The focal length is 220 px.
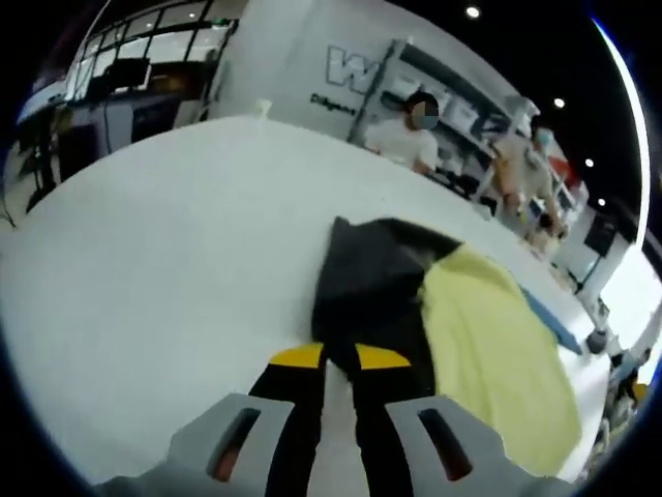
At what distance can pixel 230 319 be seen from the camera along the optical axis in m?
0.119

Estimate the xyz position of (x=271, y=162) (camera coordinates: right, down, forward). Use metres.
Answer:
(-0.115, -0.155, 0.358)

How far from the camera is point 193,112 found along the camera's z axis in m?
1.633

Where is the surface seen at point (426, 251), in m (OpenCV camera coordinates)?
(0.114, 0.002, 0.262)

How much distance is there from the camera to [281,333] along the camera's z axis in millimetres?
126

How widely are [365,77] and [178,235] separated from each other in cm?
266.1

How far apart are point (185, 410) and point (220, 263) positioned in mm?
108

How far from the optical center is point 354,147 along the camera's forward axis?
0.845m

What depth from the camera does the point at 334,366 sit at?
119 millimetres

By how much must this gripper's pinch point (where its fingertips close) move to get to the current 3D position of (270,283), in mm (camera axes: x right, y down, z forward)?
(-46, -26, 31)

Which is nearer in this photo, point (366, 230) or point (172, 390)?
point (172, 390)

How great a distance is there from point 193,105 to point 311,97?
1.317 metres

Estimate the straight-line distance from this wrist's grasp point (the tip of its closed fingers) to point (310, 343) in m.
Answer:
0.016

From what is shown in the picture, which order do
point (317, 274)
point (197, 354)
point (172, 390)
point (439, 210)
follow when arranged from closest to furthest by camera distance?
1. point (172, 390)
2. point (197, 354)
3. point (317, 274)
4. point (439, 210)

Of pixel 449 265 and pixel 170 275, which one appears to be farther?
pixel 449 265

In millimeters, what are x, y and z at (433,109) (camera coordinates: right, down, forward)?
(656, -944, 1157)

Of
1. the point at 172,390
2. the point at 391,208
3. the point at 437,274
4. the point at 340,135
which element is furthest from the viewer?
the point at 340,135

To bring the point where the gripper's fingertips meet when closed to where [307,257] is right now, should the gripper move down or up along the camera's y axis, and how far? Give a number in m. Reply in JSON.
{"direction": "up", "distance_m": 0.044}

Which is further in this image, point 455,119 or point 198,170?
point 455,119

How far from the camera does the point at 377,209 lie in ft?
1.149

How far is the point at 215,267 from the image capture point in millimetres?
144

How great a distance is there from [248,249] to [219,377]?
0.356ft

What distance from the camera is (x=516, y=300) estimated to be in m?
0.286

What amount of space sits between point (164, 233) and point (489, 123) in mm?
3414

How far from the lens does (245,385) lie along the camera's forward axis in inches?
3.62

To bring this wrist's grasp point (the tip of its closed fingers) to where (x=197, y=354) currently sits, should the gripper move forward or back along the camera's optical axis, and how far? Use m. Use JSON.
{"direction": "back", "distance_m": 0.032}

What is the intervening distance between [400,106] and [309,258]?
261.8cm
